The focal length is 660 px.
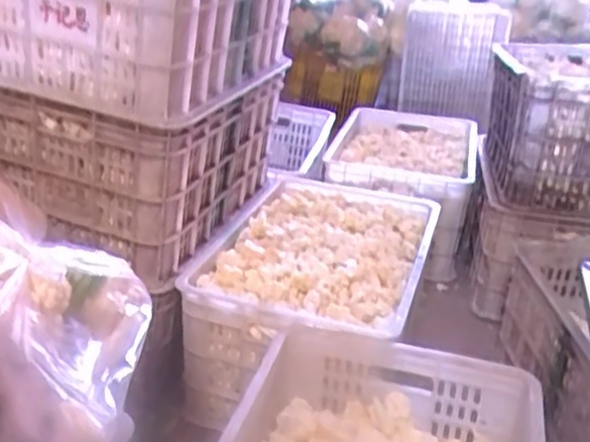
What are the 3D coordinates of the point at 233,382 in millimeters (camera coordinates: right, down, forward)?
(-105, 274, 1119)

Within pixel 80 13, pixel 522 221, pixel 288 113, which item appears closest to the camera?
pixel 80 13

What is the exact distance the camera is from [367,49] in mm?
2740

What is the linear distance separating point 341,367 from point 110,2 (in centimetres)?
61.9

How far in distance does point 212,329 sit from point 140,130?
0.348 meters

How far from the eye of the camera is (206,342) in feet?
3.561

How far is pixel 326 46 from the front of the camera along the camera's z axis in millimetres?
2846

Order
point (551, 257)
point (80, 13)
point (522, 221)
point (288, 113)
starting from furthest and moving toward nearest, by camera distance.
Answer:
point (288, 113) > point (522, 221) > point (551, 257) > point (80, 13)

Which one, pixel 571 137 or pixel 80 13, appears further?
pixel 571 137

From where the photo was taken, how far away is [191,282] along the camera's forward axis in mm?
1096

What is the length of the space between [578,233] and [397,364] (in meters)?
0.623

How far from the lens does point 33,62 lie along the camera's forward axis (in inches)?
37.51

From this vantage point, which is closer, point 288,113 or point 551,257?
point 551,257

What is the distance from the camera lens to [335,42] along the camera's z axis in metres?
2.762

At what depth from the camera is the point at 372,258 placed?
1233 mm

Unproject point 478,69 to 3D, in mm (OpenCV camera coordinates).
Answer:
(751, -620, 2733)

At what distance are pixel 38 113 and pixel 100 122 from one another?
0.111 meters

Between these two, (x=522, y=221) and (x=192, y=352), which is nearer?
(x=192, y=352)

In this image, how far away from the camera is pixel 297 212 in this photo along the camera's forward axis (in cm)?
135.8

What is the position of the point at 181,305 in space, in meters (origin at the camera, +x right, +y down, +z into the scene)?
(-0.186, 0.139, 1.079)

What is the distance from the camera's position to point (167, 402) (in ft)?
3.849

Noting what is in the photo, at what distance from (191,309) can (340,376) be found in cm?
26.3

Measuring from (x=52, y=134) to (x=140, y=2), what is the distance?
0.876 feet
